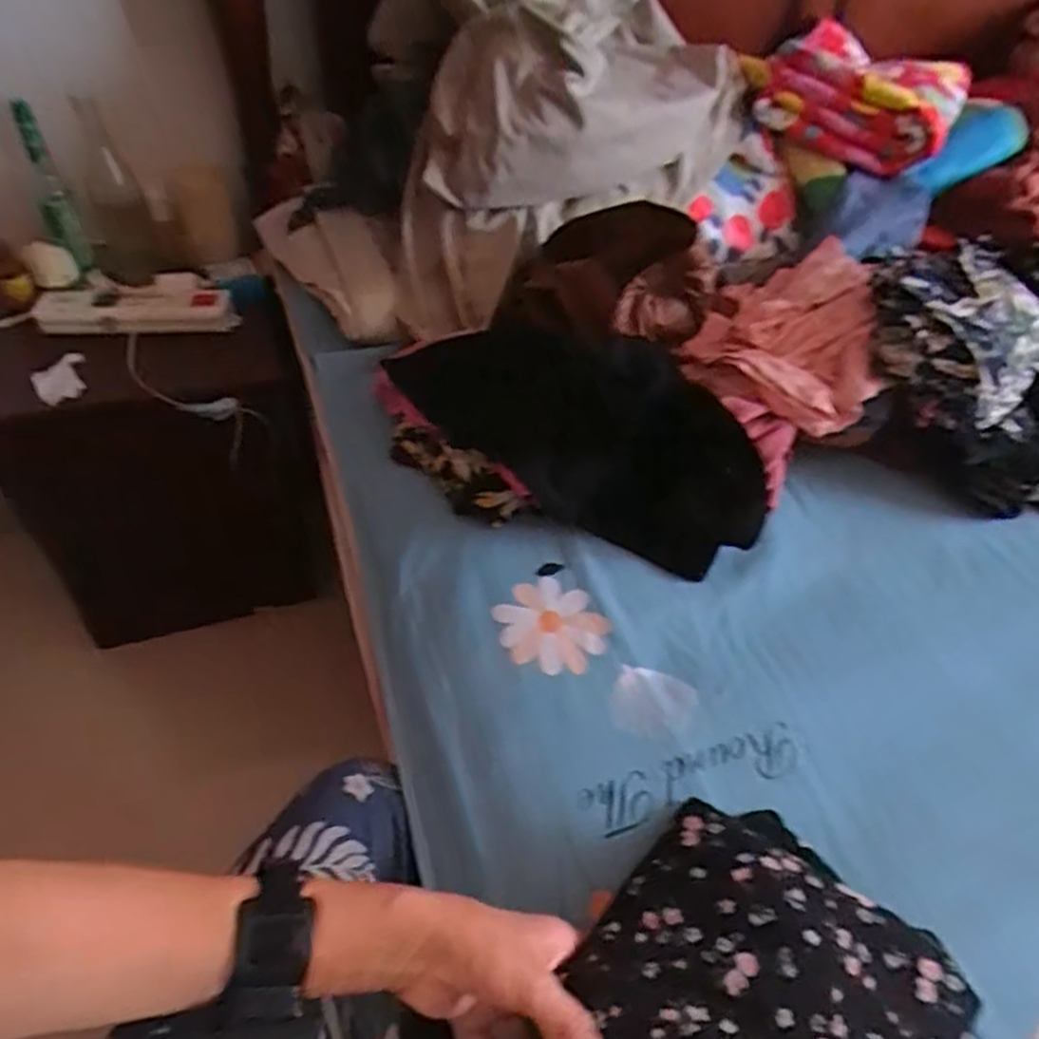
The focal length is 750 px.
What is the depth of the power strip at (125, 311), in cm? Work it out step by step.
Edges: (32, 313), (234, 311)
Real size: about 27.5 cm
Size in the image = sqrt((234 - 32)^2 + (313 - 311)^2) = 202 px
Distance from the camera = focal length * real size / size in the image = 750 * 27.5 / 202 = 102.1 cm
